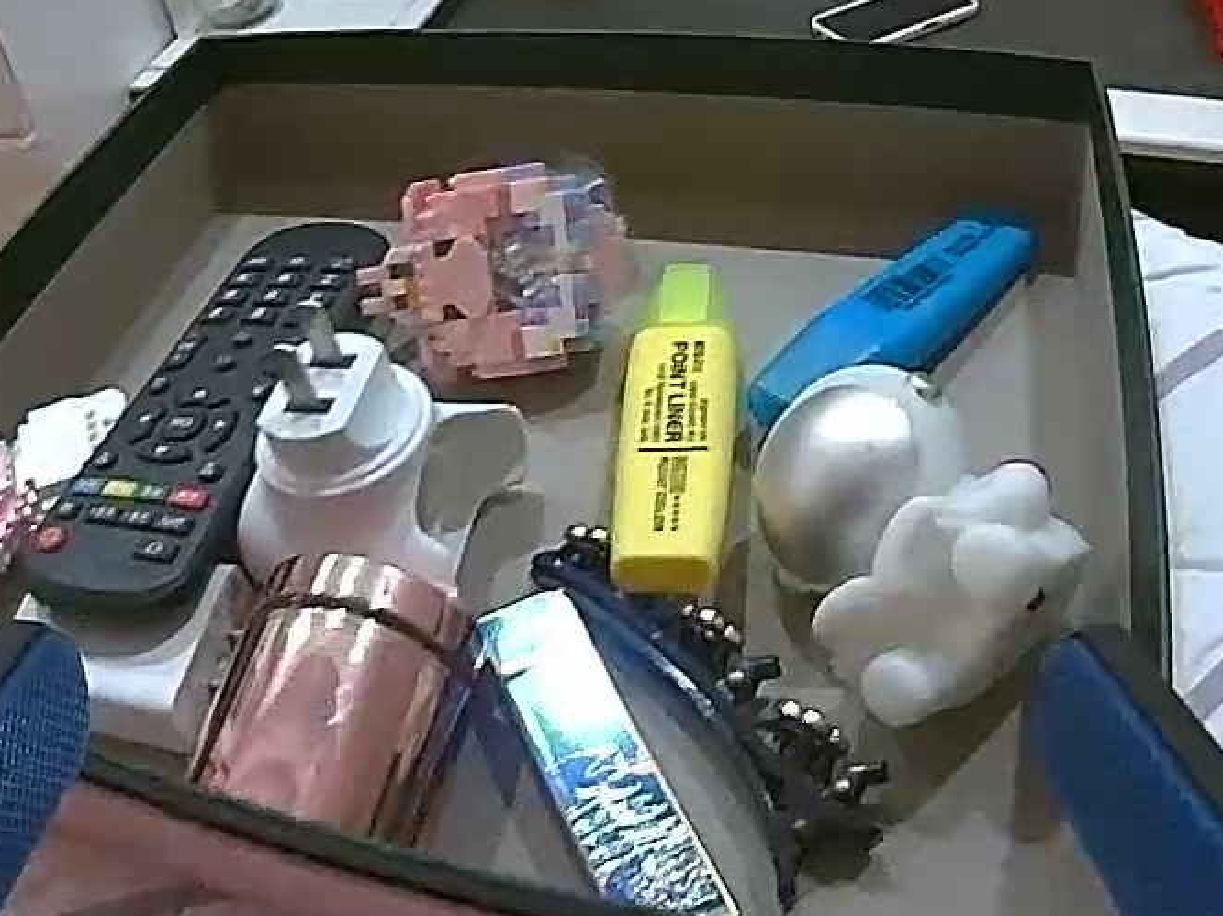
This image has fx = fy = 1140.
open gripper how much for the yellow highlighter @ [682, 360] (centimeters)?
about 2.6 centimeters

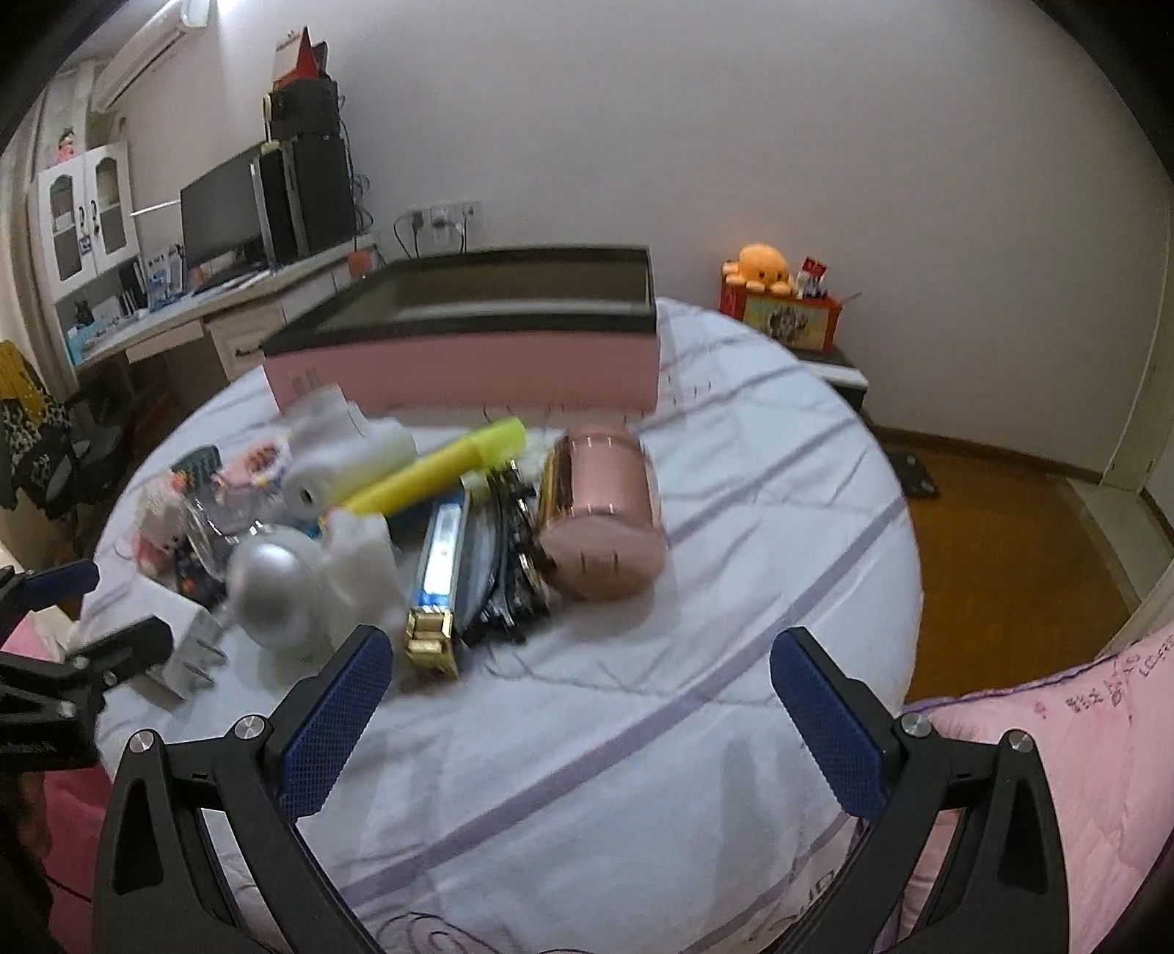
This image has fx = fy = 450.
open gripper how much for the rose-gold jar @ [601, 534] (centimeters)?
about 4.2 centimeters

